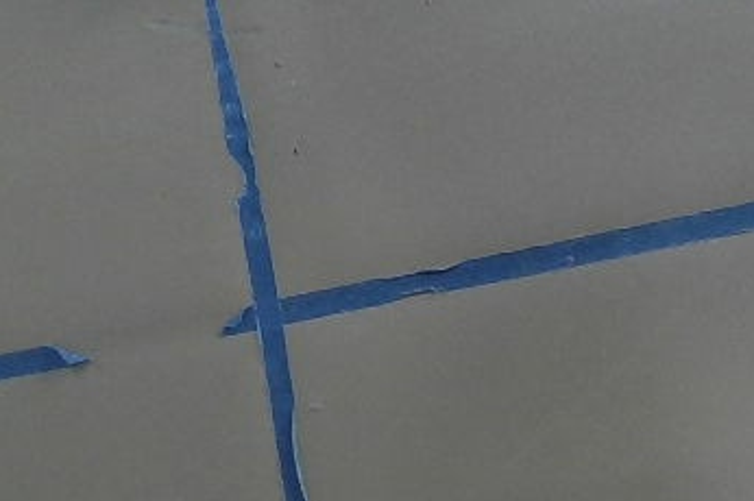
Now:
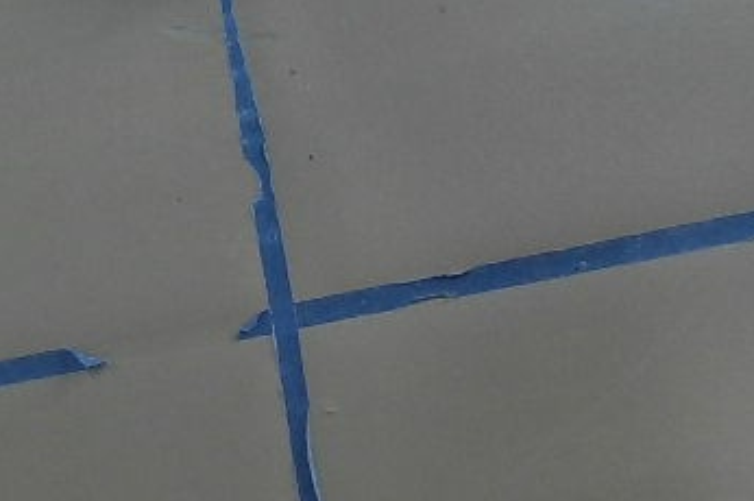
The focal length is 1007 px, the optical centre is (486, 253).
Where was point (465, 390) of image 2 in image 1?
[451, 387]
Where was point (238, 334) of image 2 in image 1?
[223, 330]
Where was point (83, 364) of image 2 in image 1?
[66, 362]
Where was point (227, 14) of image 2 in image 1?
[211, 7]
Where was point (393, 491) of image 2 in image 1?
[379, 488]
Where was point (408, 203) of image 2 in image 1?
[394, 198]
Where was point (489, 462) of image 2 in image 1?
[475, 459]
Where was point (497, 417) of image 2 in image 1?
[484, 413]
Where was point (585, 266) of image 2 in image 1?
[571, 261]
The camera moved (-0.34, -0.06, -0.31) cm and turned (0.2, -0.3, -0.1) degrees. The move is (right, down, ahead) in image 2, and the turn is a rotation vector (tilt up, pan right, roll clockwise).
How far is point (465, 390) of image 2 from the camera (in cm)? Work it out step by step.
Match in image 1: (451, 387)
Lens distortion: small
Without the rotation = (451, 387) rotated by (-0.2, 0.3, 0.1) degrees = (456, 390)
Parallax in x = 456 - 465 = -9 px, too small to triangulate
Estimated depth ~ 36.6 cm
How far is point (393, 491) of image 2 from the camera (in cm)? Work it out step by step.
Match in image 1: (379, 488)
Lens distortion: small
Without the rotation = (379, 488) rotated by (-0.2, 0.3, 0.1) degrees = (384, 491)
Parallax in x = 384 - 393 = -9 px, too small to triangulate
Estimated depth ~ 36.8 cm
